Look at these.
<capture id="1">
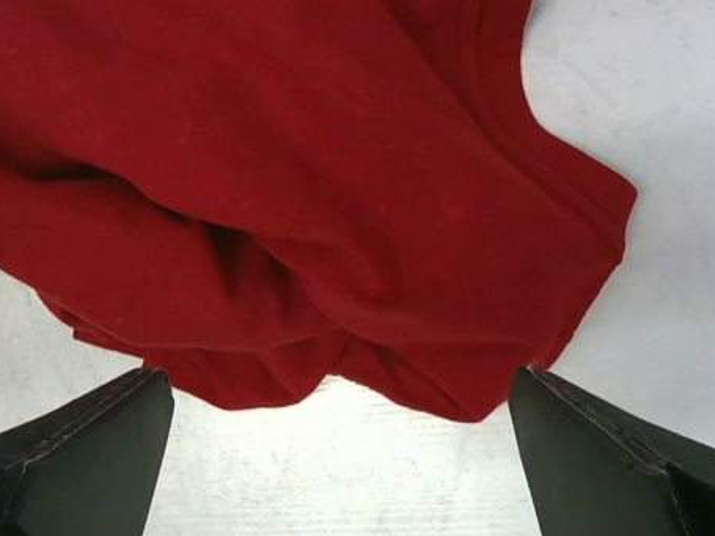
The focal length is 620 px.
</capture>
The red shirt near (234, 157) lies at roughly 0.21 m from the camera.
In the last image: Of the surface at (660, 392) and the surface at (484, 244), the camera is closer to the surface at (484, 244).
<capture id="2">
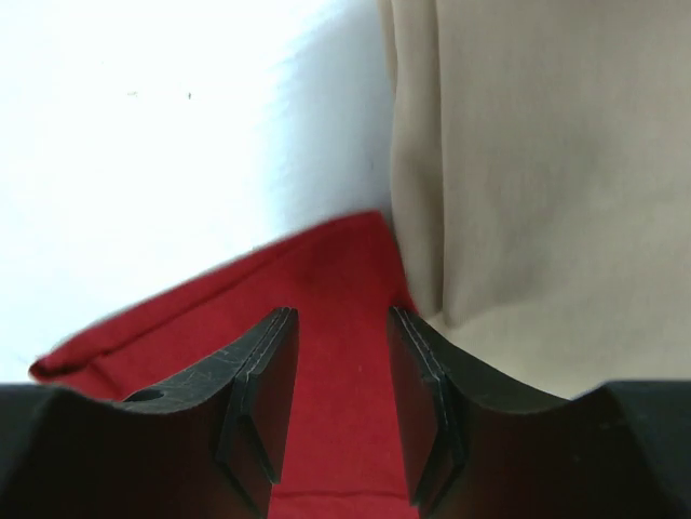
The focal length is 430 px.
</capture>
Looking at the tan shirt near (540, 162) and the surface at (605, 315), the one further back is the surface at (605, 315).
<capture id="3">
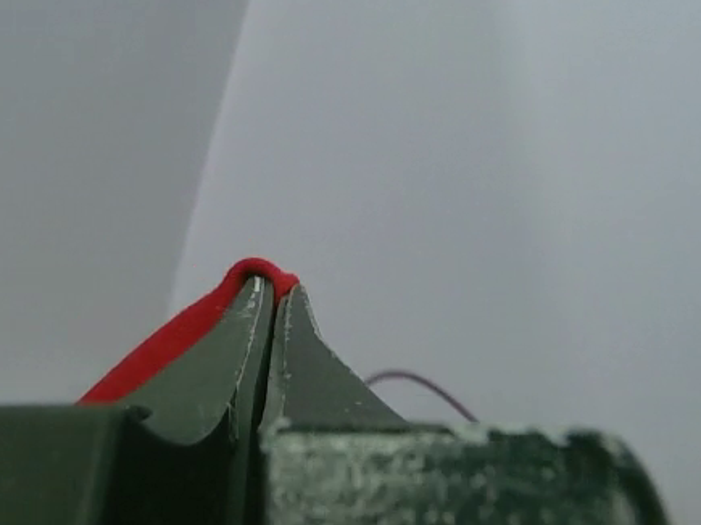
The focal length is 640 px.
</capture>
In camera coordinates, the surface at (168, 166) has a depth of 0.88 m.
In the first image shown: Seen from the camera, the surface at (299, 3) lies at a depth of 0.21 m.
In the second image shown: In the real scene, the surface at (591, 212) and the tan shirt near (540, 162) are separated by 0.02 m, point to point.
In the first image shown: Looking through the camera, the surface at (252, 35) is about 0.21 m away.
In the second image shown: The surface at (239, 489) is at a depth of 0.08 m.
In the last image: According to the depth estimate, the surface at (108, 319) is 0.93 m from the camera.
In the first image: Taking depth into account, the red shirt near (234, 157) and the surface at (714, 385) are 0.21 m apart.
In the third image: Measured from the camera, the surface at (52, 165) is 0.69 m away.
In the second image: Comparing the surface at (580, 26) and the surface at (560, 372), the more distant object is the surface at (560, 372).
